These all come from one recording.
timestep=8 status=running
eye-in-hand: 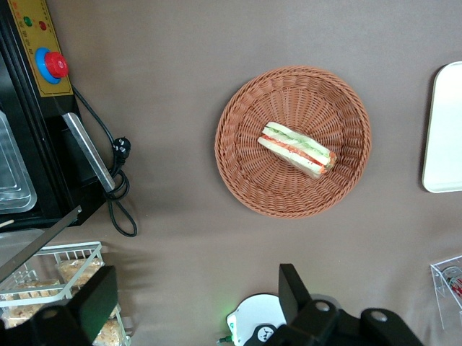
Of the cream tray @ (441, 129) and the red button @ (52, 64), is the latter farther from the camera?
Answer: No
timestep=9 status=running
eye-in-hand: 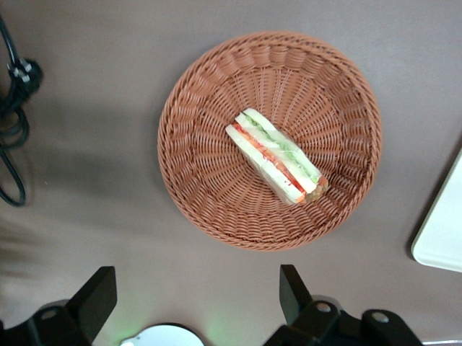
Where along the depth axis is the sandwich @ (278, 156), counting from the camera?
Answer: Roughly 13.2 inches
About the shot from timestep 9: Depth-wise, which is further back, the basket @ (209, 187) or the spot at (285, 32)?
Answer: The basket @ (209, 187)
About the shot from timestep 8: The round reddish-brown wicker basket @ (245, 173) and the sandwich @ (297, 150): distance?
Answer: Roughly 5.3 inches
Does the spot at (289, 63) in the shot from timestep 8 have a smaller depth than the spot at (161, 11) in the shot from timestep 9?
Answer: No
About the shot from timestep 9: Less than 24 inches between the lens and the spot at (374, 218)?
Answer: Yes
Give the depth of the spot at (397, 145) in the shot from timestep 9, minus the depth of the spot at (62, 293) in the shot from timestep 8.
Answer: -3.5 inches
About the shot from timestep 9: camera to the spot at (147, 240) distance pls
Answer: Roughly 18.9 inches
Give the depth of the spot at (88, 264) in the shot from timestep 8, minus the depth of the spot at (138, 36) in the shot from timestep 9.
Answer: 9.3 inches
